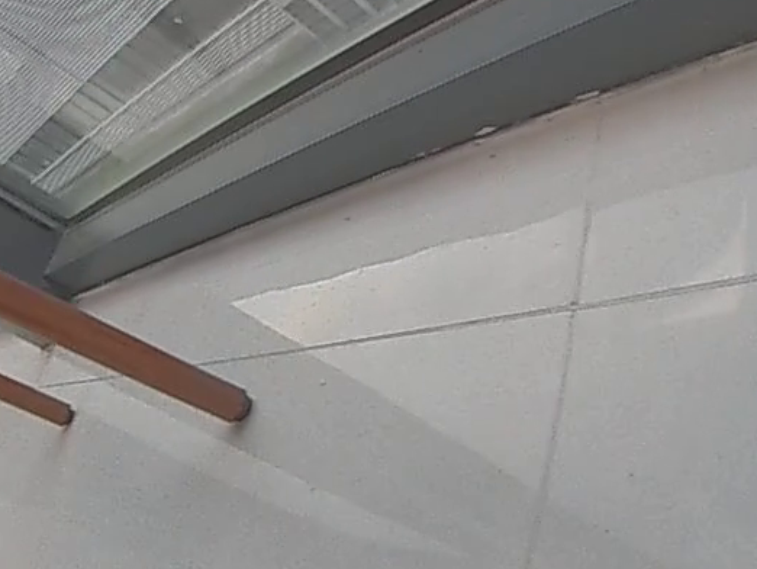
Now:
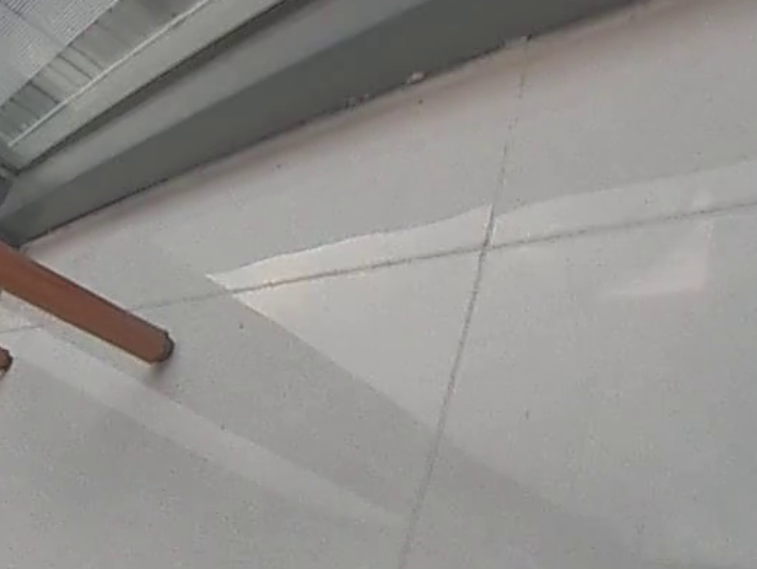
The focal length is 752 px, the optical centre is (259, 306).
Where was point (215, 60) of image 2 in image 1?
[270, 112]
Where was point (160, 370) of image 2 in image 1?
[239, 428]
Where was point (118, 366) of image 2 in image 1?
[193, 423]
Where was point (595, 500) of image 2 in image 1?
[704, 554]
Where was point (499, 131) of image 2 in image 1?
[575, 186]
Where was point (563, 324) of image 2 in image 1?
[659, 382]
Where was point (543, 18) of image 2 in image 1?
[611, 72]
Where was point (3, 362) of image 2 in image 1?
[66, 416]
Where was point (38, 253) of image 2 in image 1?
[94, 307]
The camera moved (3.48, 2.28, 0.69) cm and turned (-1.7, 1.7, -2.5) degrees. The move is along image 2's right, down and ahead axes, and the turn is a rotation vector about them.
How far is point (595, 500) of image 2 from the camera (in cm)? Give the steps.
Match in image 1: (704, 554)
Lens distortion: too large to triangulate
Depth ≈ 24.4 cm
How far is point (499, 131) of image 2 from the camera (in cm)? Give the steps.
Match in image 1: (575, 186)
Lens distortion: too large to triangulate
Depth ≈ 37.6 cm
